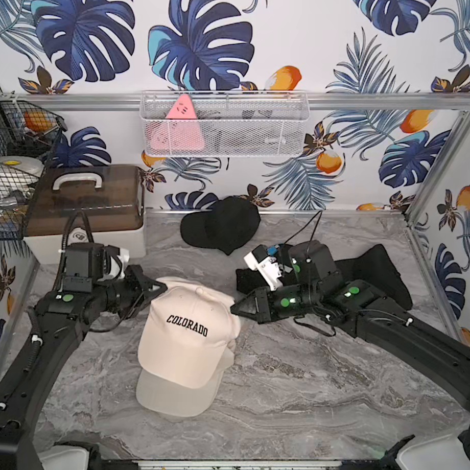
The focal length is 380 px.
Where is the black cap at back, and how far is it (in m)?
(236, 218), 1.190 m
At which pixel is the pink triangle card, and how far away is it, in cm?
(180, 131), 90.5 cm
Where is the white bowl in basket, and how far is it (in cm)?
(17, 178), 81.8 cm
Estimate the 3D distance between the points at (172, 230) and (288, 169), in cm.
39.9
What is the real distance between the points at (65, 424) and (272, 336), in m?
0.520
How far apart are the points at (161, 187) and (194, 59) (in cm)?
41.0
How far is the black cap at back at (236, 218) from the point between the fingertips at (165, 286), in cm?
45.9
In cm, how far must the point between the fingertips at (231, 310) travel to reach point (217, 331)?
5.1
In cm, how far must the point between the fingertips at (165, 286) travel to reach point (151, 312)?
6.2
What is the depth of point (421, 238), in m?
1.230
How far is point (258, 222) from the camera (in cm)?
117.4
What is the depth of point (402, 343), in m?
0.522
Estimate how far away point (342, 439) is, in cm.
81.9
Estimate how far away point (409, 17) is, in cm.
81.4
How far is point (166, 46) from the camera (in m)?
0.859
